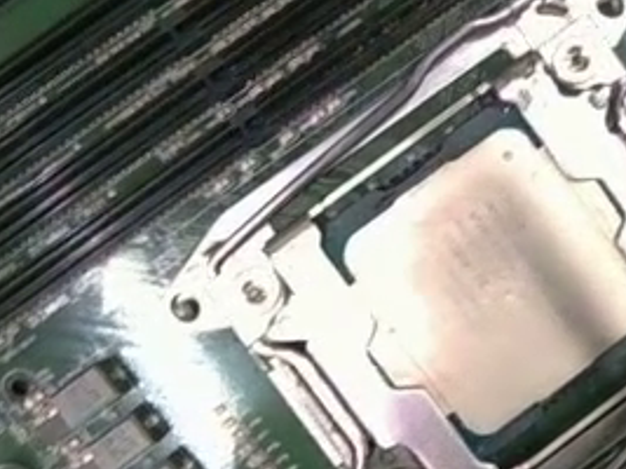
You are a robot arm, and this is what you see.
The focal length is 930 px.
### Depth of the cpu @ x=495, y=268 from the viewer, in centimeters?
16.0 centimeters.

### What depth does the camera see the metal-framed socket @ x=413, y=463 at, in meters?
0.167 meters.

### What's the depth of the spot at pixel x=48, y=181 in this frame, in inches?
6.9 inches.

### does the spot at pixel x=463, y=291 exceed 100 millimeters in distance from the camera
Yes.

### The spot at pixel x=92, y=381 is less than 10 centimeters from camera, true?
No.

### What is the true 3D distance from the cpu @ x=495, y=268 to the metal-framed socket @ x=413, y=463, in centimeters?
3.8 centimeters.

